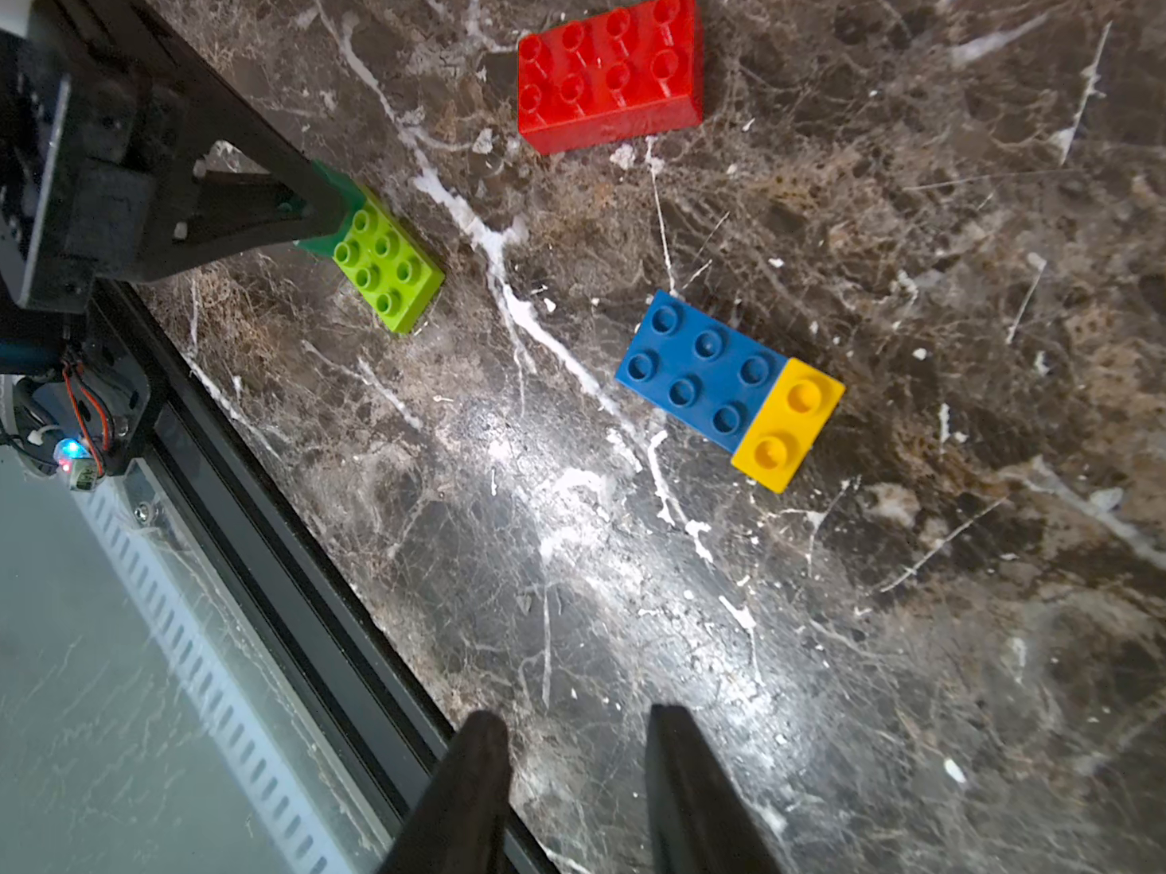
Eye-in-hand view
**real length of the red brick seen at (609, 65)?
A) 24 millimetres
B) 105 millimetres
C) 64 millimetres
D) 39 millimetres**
C

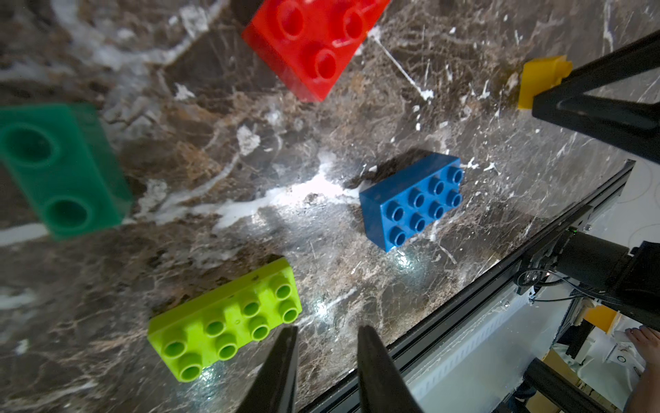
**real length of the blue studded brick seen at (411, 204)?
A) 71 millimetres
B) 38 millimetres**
A

